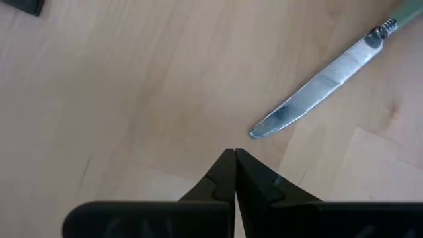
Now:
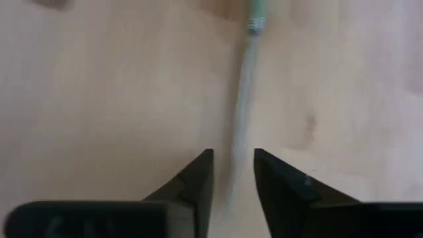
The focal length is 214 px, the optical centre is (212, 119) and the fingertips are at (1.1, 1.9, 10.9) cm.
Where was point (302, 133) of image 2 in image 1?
[379, 118]
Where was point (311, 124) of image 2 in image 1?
[392, 112]
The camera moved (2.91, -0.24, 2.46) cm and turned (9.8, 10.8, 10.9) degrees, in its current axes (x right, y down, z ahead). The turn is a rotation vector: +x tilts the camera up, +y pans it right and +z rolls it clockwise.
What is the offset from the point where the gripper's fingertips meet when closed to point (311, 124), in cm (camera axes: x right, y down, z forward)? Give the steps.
In image 1: (392, 112)
Lens distortion: small, but the parallax is too slight for a reliable depth
Depth ≈ 15.9 cm
Right of the camera = (x - centre x) · depth / focal length = (311 - 212) · 15.9 / 214 = 7.4 cm
Down from the camera = (y - centre y) · depth / focal length = (124 - 119) · 15.9 / 214 = 0.4 cm
From the fingertips = (right, down, depth) - fingertips = (7.4, 0.4, 15.9) - (1.1, 1.9, 10.9) = (6.3, -1.5, 5.0) cm
Between the fingers? no
